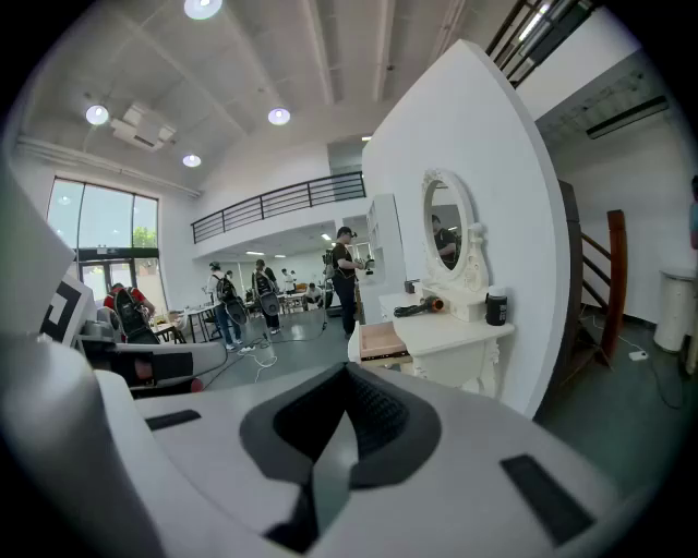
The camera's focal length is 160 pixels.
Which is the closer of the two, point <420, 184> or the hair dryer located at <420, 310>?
hair dryer located at <420, 310>

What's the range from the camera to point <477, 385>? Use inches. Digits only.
20.9

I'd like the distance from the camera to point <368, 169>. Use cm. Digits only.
305.4

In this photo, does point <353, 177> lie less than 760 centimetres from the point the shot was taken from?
Yes.

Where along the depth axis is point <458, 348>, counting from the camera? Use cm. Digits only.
50.6

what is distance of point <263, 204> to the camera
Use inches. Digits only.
161.7

